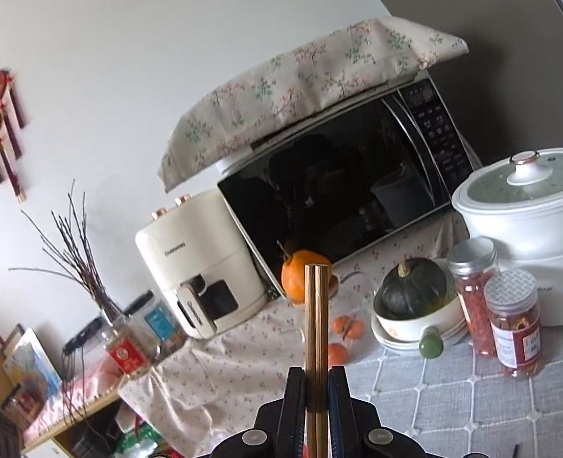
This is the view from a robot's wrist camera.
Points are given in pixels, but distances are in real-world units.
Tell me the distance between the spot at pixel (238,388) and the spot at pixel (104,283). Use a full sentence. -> The straight-line distance between the spot at pixel (238,388) and the spot at pixel (104,283) is 0.594 metres.
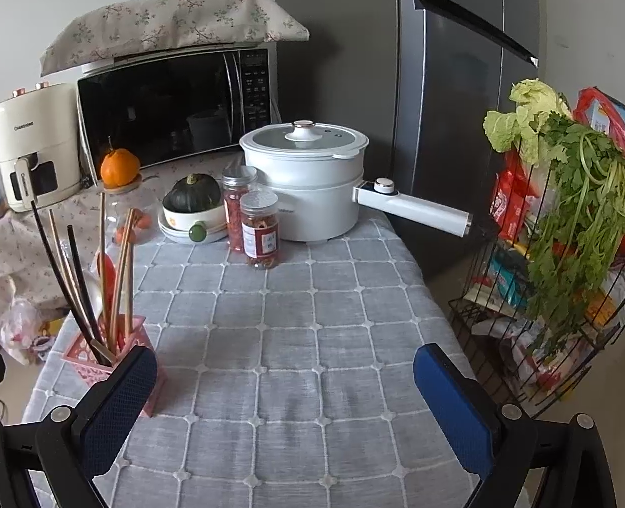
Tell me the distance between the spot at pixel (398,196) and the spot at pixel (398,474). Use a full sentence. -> The straight-line distance between the spot at pixel (398,196) and the spot at pixel (398,474) is 0.408 metres.
